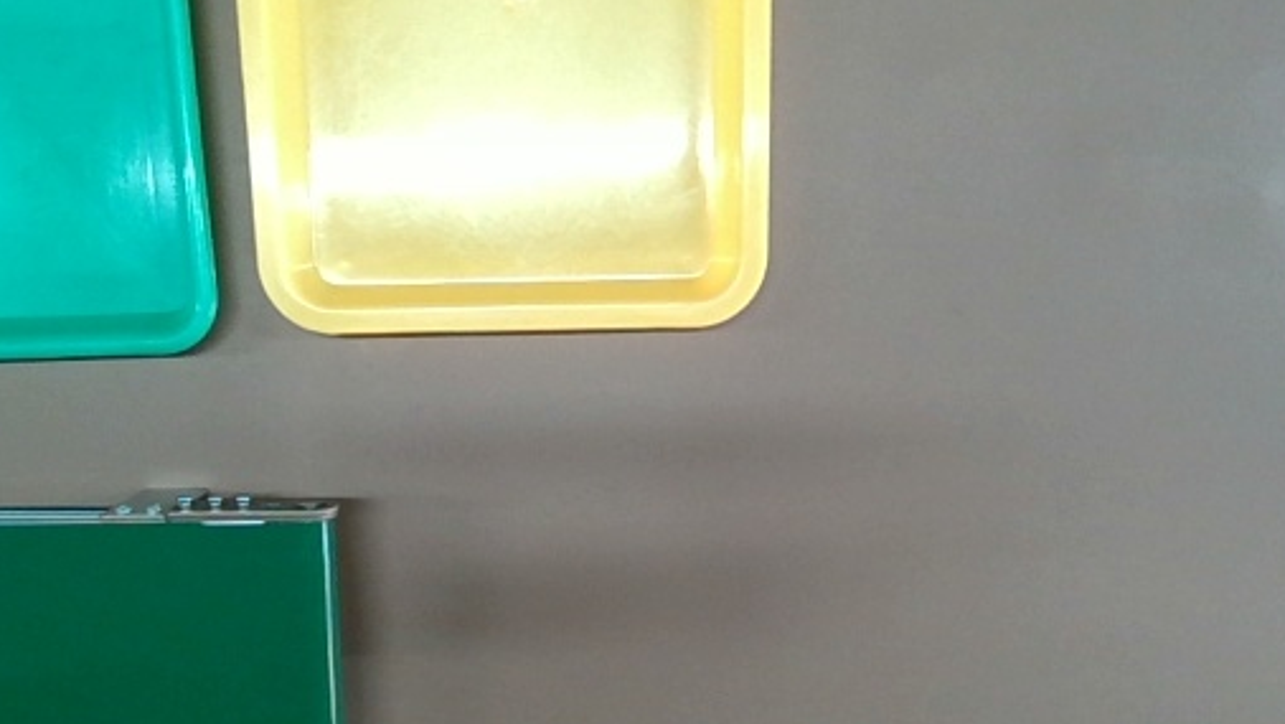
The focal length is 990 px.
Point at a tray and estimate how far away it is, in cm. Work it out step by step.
Position in the image: (504, 49)
Opposite edges: (247, 92), (768, 92)
Size in pixels = 768 - 247 = 521 px
Actual size: about 26.3 cm
Depth = focal length * actual size / size in pixels = 990 * 26.3 / 521 = 50.0 cm
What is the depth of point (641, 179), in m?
0.530
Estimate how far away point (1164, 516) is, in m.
0.579
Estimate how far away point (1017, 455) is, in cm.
56.8
